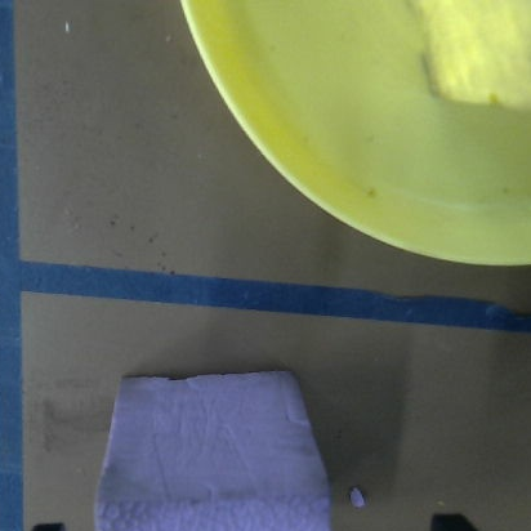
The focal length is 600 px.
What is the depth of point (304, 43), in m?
0.157
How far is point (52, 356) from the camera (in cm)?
19.5
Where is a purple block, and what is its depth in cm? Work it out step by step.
Location: (217, 503)
Endpoints: (97, 494), (330, 494)
Size in the image = 330 - 97 = 233 px
True size ≈ 5.6 cm
Depth = focal length · true size / size in the image = 600 · 5.6 / 233 = 14.4 cm
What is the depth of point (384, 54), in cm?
15.8
